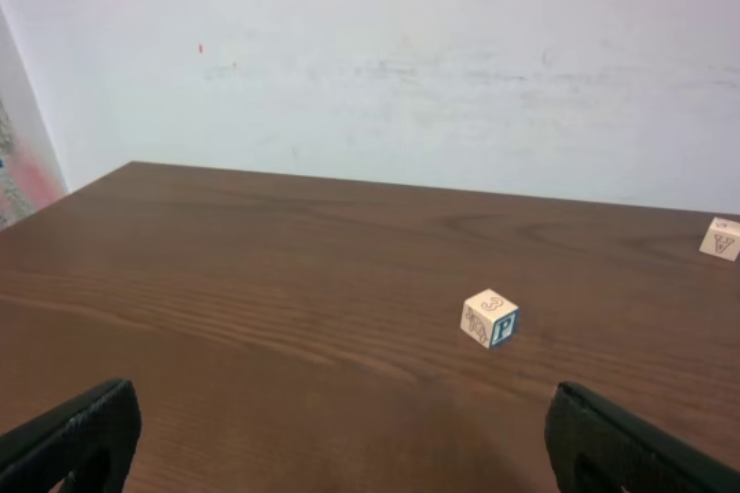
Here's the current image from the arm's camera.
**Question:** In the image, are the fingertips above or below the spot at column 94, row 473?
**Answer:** above

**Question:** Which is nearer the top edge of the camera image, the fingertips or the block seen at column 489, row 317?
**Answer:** the block seen at column 489, row 317

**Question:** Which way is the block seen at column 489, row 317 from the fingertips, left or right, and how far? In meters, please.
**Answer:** 0.115 m right

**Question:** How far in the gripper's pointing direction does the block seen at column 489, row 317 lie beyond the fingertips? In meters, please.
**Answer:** 0.210 m

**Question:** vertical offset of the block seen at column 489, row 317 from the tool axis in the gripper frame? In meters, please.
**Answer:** 0.125 m down

